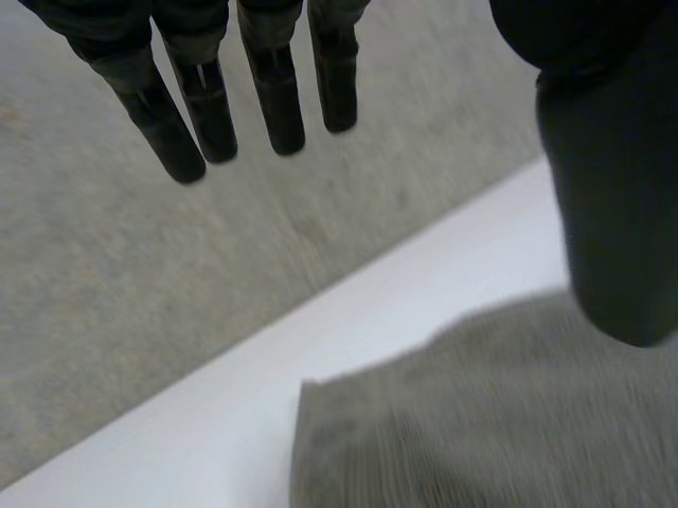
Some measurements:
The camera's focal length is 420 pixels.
(1) what is distance of the point at column 5, row 135 to the camera
Answer in millimetres.
Solution: 499
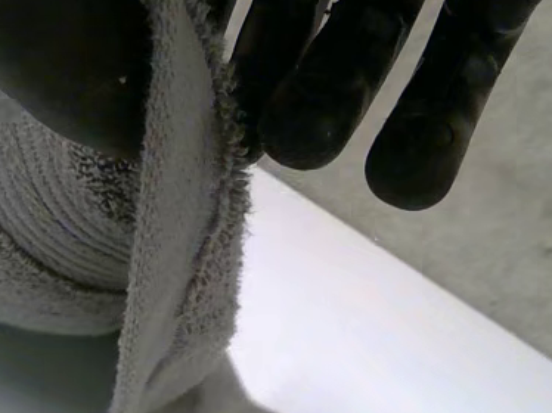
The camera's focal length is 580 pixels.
(2) what is distance of the point at column 533, row 126 to the camera
Answer in millimetres.
Solution: 658
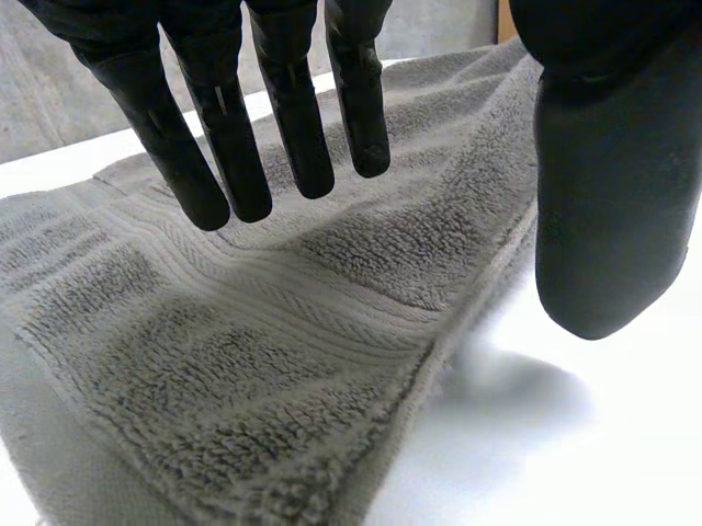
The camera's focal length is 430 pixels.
(3) what is distance of the point at column 53, row 78 to the camera
Answer in millimetres.
Solution: 568
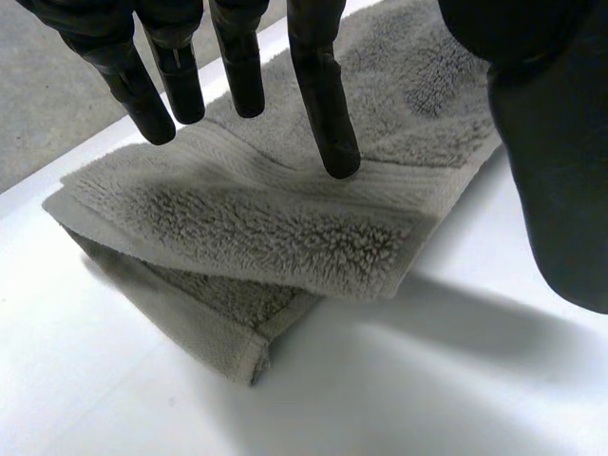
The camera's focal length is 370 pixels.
(4) what is distance of the point at column 69, row 146 to the camera
Answer in millimetres.
Solution: 580
